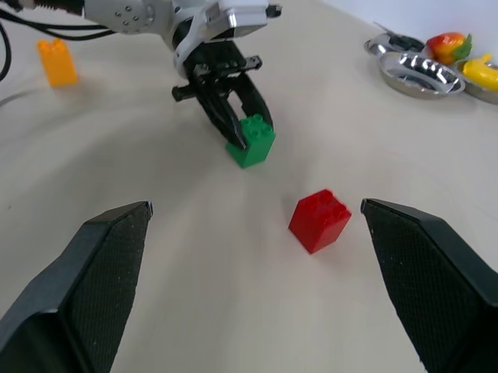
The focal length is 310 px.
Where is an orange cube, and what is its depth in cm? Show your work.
Location: (56, 61)
Opposite edges: (43, 66), (72, 57)
Span in the image = √((72 - 43)² + (66 - 57)²) = 30 px
Physical span ≈ 3.1 cm
Distance = focal length · physical span / span in the image = 310 · 3.1 / 30 = 32.0 cm
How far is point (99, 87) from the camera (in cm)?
37.6
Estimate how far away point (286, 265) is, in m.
0.24
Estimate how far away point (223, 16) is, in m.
0.22
